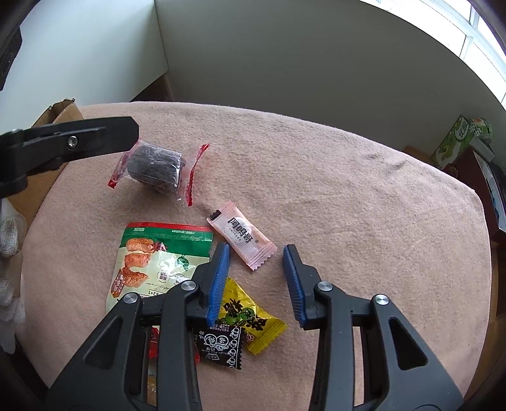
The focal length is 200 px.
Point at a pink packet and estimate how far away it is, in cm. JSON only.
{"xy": [253, 247], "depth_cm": 12.6}
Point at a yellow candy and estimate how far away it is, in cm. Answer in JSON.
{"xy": [239, 310], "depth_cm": 9.9}
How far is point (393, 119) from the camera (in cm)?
50.6
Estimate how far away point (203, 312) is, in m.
0.07
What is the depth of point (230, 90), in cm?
62.6
